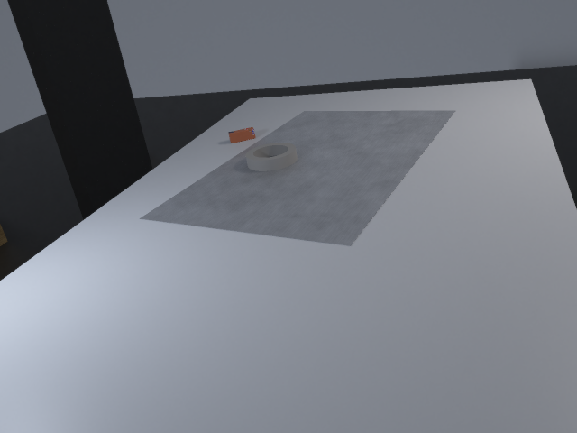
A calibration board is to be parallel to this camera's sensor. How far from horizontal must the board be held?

65 deg

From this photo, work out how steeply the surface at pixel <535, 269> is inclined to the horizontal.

0 deg

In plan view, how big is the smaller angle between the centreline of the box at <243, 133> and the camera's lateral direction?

15 deg

